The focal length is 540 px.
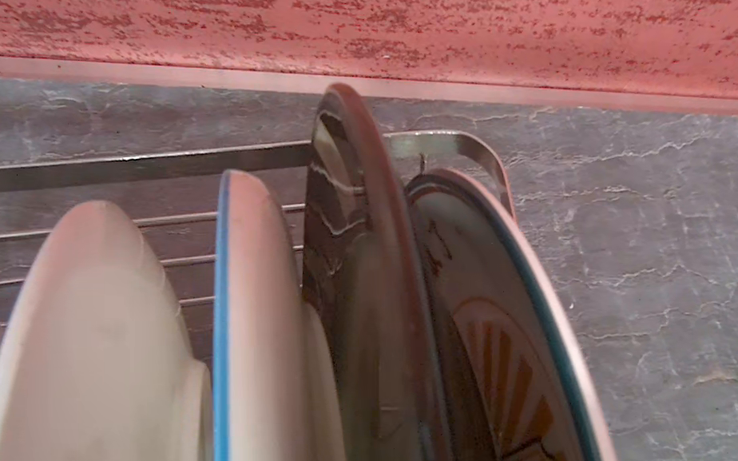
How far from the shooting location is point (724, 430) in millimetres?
265

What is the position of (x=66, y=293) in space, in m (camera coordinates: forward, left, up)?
(0.118, 0.056, -0.012)

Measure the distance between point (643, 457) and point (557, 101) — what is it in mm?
228

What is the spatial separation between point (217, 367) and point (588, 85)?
385mm

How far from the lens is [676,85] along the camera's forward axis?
0.387m

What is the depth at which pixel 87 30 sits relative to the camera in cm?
39.8

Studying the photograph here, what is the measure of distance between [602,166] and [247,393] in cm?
32.4

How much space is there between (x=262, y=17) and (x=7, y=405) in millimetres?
318

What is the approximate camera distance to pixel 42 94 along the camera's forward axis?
15.17 inches

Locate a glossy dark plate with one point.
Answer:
(355, 283)

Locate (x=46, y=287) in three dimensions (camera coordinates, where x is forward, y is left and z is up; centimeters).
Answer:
(11.3, 5.7, -1.0)

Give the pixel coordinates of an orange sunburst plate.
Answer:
(538, 415)

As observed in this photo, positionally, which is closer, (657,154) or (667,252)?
(667,252)

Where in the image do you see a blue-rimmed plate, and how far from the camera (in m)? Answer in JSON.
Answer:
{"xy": [259, 447], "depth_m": 0.077}

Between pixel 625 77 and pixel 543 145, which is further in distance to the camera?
pixel 625 77

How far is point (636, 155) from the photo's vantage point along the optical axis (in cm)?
34.8

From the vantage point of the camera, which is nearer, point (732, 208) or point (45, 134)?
point (732, 208)

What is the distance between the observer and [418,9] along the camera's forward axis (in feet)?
1.151

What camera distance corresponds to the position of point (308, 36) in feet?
1.244

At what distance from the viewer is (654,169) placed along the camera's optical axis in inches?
13.48
